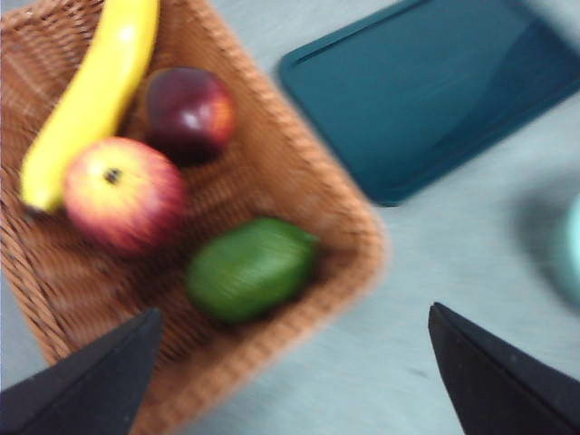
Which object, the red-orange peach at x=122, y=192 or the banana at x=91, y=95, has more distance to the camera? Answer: the banana
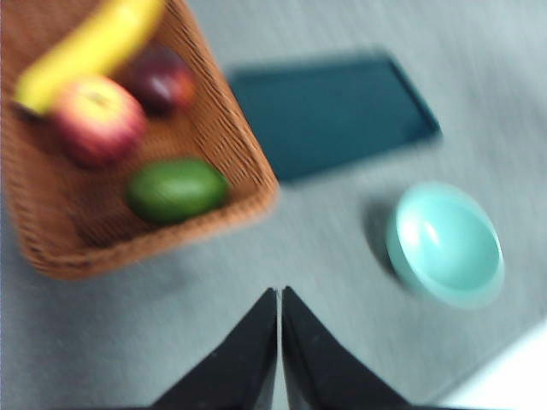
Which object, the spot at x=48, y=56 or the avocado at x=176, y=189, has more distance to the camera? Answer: the spot at x=48, y=56
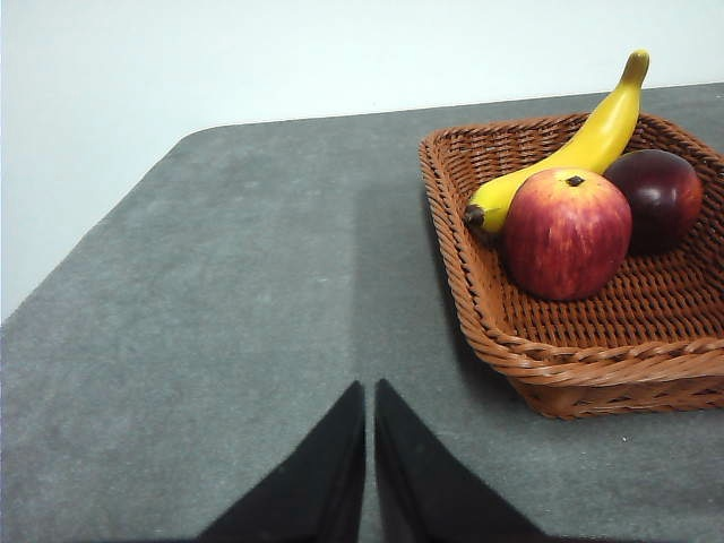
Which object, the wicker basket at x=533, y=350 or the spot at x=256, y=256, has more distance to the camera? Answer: the spot at x=256, y=256
